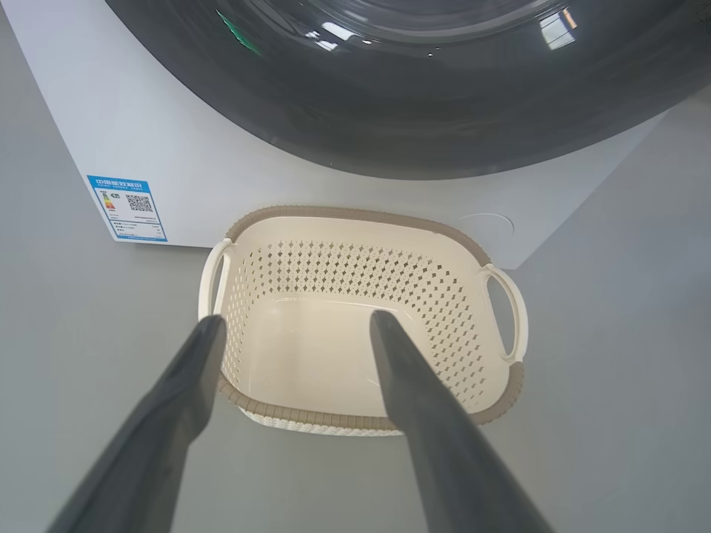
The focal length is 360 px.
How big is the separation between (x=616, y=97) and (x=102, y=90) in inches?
16.17

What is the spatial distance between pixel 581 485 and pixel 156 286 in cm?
54.0

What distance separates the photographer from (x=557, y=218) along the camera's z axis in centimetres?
47.2

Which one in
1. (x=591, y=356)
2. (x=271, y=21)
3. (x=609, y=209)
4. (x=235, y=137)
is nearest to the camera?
(x=271, y=21)

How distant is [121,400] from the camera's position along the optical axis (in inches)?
14.24

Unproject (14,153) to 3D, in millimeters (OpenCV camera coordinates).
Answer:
(-549, -183, 503)

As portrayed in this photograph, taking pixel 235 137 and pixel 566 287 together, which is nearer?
pixel 235 137

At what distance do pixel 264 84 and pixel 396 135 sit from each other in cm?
11.2

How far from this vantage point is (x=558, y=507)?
393mm

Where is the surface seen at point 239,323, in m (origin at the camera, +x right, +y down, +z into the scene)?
(-0.130, 0.066, 0.397)

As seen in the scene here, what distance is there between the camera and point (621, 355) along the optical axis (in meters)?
0.522

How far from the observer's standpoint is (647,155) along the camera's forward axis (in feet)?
2.786

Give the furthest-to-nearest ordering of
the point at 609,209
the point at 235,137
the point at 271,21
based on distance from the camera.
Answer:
the point at 609,209 → the point at 235,137 → the point at 271,21

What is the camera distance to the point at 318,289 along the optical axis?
47.6cm

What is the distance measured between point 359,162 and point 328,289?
200 millimetres

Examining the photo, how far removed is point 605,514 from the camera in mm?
398

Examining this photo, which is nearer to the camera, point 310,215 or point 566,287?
point 310,215

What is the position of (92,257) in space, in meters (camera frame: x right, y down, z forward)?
(-0.355, -0.011, 0.446)

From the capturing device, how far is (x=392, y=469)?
1.260 ft

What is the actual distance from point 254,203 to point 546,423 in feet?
1.376

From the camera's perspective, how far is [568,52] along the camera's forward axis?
26.4cm

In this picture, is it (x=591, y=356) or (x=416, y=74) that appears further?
(x=591, y=356)

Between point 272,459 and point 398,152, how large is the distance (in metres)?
0.324
